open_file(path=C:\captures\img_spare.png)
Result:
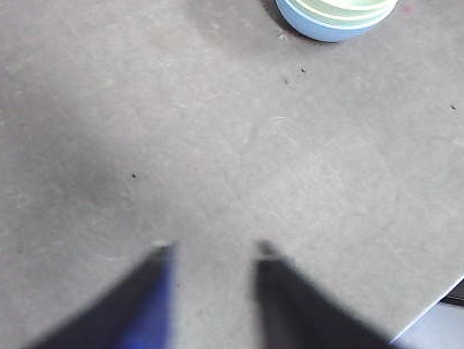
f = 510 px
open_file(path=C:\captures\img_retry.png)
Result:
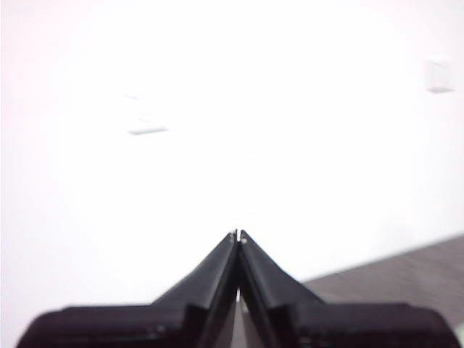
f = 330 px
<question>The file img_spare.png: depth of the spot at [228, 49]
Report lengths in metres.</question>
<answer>0.57 m.</answer>
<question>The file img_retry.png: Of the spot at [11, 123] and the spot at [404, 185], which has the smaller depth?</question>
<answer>The nearer one is the spot at [11, 123].</answer>
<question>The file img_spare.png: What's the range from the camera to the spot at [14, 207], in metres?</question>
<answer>I'd estimate 0.47 m.</answer>
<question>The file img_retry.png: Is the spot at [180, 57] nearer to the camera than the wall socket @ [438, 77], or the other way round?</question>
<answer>The spot at [180, 57], it seems.</answer>
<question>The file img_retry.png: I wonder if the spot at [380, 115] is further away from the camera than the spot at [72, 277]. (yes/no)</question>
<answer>Yes</answer>
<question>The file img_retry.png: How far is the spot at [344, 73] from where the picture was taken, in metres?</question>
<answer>Looks like 0.88 m.</answer>
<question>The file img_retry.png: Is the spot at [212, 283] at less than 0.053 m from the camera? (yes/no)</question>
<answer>No</answer>
